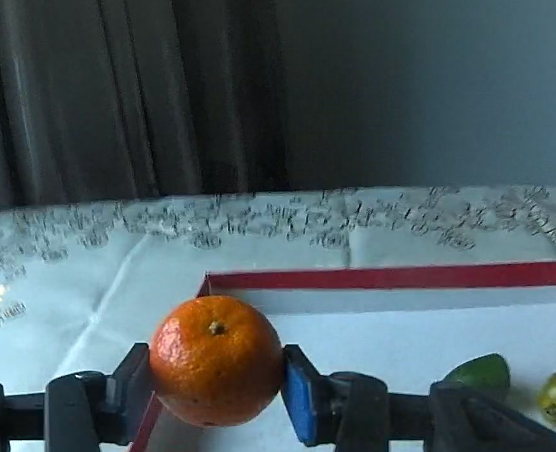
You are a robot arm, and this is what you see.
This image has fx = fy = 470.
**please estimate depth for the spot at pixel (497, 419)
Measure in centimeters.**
About 8.1 cm from the camera.

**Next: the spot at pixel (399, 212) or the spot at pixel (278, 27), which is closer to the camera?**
The spot at pixel (399, 212), it seems.

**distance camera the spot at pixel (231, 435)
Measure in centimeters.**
Maybe 24.6 cm.

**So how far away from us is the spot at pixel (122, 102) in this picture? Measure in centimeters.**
Estimated at 77.9 cm.

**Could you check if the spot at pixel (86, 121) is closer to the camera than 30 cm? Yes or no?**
No

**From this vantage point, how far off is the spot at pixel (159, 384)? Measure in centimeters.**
It's roughly 12.9 cm from the lens.

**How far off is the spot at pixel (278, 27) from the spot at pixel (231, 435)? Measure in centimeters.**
Roughly 109.7 cm.

